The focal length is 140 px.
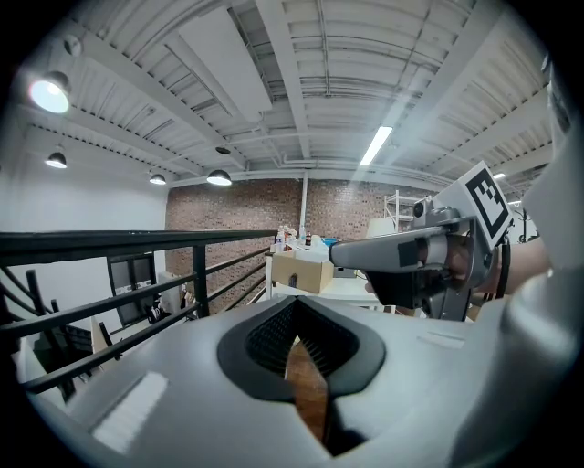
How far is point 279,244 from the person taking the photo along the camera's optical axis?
4.512 feet

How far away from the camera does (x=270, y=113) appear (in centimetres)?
198.8

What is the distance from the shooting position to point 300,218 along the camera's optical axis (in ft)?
11.436

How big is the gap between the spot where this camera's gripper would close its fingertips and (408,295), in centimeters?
12.5

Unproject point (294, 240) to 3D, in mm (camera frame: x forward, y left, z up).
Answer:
(1521, -10, -123)

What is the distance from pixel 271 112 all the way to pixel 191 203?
4171mm

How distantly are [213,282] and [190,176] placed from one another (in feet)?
13.207

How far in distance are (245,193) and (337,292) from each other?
393.6cm

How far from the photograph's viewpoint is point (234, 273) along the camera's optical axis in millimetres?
3928

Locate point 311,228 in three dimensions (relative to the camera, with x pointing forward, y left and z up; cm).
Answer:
(356.1, -47.5, 4.5)

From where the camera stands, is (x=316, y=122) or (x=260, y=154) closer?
(x=316, y=122)

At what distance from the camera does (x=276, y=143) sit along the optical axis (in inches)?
115.27

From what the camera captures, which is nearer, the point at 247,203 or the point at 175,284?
the point at 175,284

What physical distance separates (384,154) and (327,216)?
207.4cm

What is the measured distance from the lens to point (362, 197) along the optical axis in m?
3.345

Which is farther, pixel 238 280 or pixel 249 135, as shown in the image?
pixel 249 135

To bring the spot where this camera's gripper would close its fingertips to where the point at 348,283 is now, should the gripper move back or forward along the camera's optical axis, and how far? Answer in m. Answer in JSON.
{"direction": "forward", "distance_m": 0.551}

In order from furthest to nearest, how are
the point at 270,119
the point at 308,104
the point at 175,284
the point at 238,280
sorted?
the point at 270,119 > the point at 308,104 > the point at 238,280 > the point at 175,284

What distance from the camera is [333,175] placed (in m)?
3.470

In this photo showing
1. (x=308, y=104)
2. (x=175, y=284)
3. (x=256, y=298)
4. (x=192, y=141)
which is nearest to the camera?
(x=175, y=284)

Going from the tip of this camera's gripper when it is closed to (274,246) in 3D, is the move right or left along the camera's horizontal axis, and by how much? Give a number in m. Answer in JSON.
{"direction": "left", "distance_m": 0.207}

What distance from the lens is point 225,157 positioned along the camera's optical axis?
360.5 centimetres

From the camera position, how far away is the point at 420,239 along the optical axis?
0.088 meters

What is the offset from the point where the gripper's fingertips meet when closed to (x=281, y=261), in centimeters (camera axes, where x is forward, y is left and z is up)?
(52.2, 6.3, -9.7)

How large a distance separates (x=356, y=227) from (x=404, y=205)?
151.3 centimetres

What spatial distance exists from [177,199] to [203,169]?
5.450ft

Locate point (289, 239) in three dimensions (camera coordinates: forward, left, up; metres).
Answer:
(1.536, 0.041, -0.104)
